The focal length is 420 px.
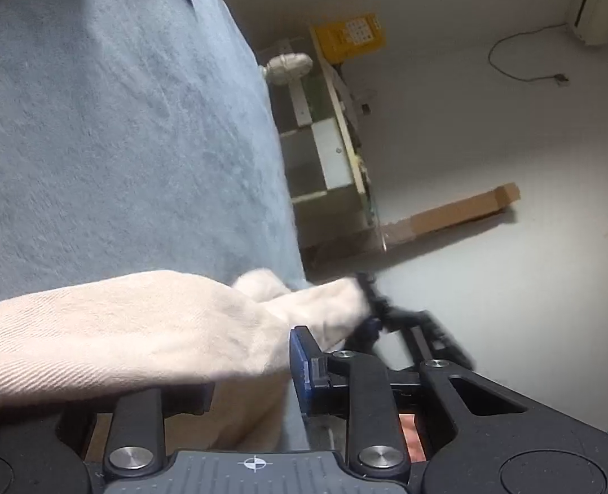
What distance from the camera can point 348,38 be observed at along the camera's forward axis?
1.635 metres

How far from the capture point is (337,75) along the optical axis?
68.22 inches

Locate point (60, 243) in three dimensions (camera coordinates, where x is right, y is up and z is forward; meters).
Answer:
(-0.145, 0.001, 0.224)

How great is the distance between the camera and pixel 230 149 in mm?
615

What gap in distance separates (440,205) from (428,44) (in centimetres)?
87.8

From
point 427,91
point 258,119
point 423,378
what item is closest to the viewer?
point 423,378

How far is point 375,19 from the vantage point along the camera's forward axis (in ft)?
5.343

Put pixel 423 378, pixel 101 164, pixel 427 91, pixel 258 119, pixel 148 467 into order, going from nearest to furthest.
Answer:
pixel 148 467
pixel 423 378
pixel 101 164
pixel 258 119
pixel 427 91

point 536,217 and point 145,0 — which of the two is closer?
point 145,0

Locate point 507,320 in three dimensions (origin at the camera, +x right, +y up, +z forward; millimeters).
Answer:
(882, -314, 1657)

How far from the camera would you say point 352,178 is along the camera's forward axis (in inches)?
58.81

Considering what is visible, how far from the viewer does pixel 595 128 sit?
178.7 centimetres

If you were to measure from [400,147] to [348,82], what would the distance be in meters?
0.410

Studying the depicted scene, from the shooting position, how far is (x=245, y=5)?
1.540 m

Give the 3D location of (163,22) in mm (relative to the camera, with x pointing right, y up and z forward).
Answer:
(-171, 284, 458)

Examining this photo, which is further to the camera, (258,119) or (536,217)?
(536,217)

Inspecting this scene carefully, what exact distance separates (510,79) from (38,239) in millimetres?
2340

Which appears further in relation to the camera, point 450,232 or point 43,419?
point 450,232

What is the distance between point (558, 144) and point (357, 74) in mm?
1098

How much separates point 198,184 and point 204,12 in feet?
1.303

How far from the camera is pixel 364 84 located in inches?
80.83

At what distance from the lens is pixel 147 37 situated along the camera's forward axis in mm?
407

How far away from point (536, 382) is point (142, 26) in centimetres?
184.9
